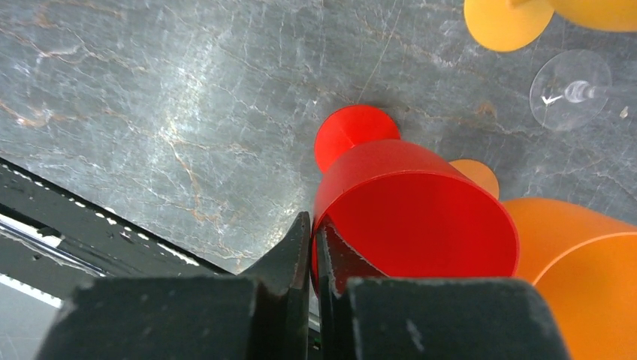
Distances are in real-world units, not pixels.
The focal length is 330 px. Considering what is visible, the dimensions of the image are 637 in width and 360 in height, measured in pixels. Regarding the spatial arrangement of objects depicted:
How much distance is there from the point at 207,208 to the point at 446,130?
237 millimetres

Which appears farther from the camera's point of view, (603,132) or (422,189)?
(603,132)

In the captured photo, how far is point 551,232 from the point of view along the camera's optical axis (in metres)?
0.163

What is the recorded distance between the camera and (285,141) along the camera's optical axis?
0.297m

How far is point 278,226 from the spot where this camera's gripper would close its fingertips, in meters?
0.178

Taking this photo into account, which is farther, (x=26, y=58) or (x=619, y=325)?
(x=26, y=58)

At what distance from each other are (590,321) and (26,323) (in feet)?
1.663

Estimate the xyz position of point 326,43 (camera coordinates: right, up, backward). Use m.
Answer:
(0.008, 0.116, -0.274)

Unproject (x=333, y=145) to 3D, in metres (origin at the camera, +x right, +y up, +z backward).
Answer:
(0.014, 0.029, -0.266)

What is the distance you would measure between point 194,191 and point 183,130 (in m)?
0.059

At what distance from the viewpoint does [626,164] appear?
0.990ft

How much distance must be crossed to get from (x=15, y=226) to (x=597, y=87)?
56.2 cm

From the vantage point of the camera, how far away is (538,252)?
0.158 m

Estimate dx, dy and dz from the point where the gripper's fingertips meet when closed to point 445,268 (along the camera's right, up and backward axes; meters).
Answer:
(0.062, -0.024, -0.002)

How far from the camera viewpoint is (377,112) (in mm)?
270

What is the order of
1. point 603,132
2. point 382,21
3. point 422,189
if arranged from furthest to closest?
1. point 603,132
2. point 382,21
3. point 422,189

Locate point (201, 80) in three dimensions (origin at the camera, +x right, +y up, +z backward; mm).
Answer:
(-101, 88, -283)

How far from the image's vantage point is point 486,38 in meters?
0.270

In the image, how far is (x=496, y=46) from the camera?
0.272 m

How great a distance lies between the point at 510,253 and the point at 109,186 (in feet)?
1.090

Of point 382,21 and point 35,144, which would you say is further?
point 35,144

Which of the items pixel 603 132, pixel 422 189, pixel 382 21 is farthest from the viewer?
pixel 603 132

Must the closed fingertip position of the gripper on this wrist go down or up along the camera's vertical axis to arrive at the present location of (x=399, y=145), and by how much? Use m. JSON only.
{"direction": "up", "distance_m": 0.034}

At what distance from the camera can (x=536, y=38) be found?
27.1 centimetres

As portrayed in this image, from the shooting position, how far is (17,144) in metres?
0.299

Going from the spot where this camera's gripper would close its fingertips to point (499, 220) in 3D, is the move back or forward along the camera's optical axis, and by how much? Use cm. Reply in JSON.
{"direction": "back", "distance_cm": 2.0}

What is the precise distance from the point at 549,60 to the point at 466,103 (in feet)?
0.251
